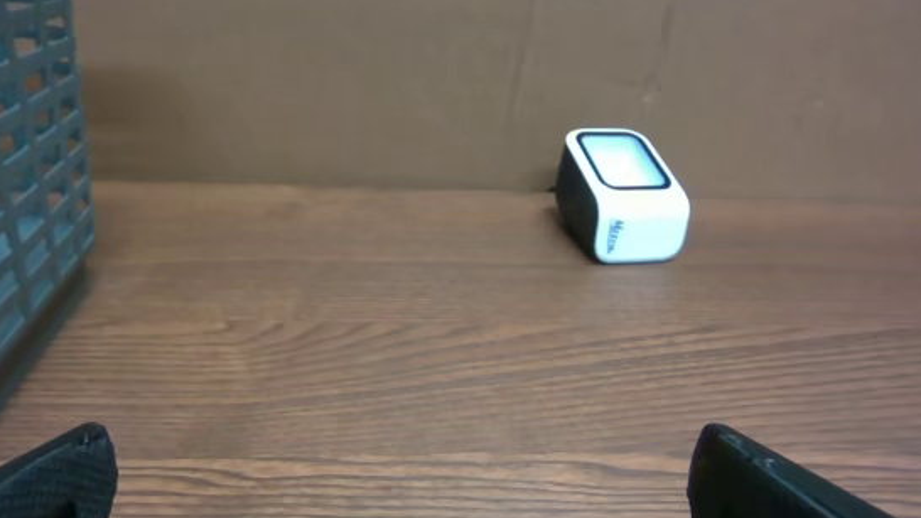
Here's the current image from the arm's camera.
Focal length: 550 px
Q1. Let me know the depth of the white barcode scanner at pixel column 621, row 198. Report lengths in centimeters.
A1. about 47.5 cm

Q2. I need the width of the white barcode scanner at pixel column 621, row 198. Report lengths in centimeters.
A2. about 11.6 cm

